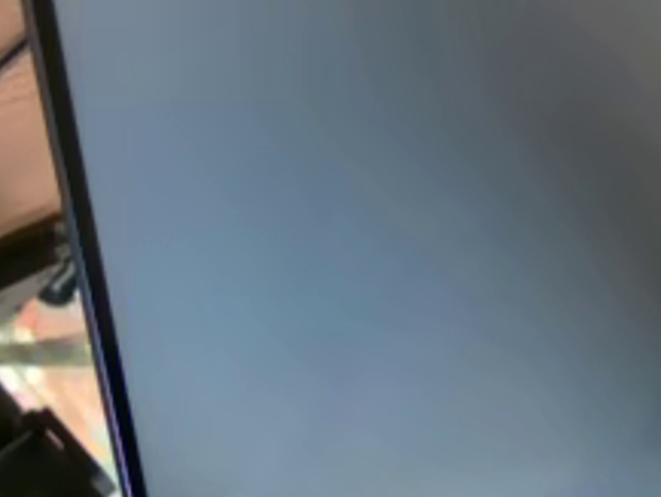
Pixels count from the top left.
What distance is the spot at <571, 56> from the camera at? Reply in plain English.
About 64 millimetres.

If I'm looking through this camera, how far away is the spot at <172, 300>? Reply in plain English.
It's about 78 millimetres away.

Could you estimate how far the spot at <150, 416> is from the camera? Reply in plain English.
Its depth is about 83 millimetres.

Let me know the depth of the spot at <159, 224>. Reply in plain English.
Depth: 76 millimetres.

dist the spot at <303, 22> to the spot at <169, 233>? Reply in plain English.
Looks like 19 millimetres.

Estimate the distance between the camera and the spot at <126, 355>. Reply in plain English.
Maybe 81 millimetres.

